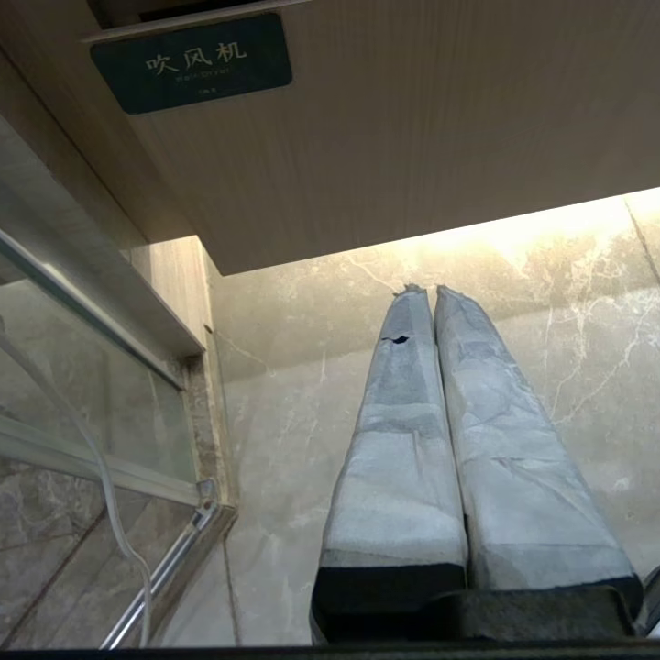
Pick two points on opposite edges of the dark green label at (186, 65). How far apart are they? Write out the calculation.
Actual size ≈ 11.4 cm
Edge pixels: (105, 81), (287, 47)
Size in the image = sqrt((287 - 105)^2 + (81 - 47)^2) = 185 px
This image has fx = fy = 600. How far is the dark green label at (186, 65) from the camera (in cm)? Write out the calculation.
Depth = focal length * actual size / size in the image = 600 * 11.4 / 185 = 37.0 cm
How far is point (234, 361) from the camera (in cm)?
71.5
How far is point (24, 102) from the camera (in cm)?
34.5
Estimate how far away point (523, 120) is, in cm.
49.2
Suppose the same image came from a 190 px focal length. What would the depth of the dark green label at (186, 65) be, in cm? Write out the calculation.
Depth = focal length * actual size / size in the image = 190 * 11.4 / 185 = 11.7 cm
